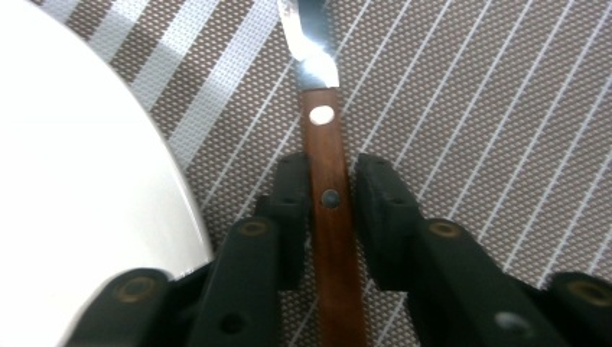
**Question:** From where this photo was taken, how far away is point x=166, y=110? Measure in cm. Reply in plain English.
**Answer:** Approximately 11.4 cm.

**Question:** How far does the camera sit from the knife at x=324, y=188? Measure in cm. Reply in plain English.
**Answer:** Roughly 9.1 cm.

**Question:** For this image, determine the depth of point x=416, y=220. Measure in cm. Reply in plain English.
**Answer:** Roughly 7.2 cm.

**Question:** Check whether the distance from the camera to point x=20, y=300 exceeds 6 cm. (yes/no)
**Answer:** Yes.

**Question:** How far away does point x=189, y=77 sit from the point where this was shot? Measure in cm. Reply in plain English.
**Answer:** I'd estimate 11.4 cm.

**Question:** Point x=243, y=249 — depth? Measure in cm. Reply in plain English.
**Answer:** That's 6.5 cm.

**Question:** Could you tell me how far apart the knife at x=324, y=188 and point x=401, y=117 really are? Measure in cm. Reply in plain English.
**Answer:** Estimated: 4.4 cm.

